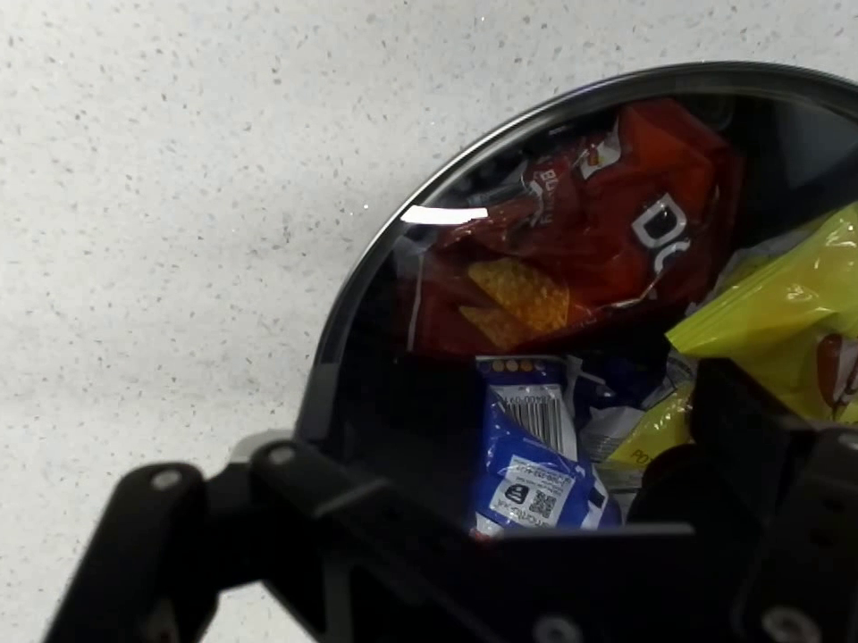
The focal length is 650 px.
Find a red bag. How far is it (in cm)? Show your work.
Pixel: (598, 248)
Edge pixels: (409, 278), (739, 180)
Span in pixels = √((739 - 409)² + (278 - 180)²) = 344 px
Real span ≈ 12.6 cm
Distance from the camera = focal length · real span / span in pixels = 650 · 12.6 / 344 = 23.8 cm
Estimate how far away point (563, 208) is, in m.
0.24
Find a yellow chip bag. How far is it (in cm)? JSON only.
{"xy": [808, 318], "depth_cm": 22.5}
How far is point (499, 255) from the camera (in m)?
0.25
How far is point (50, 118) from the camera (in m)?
0.28
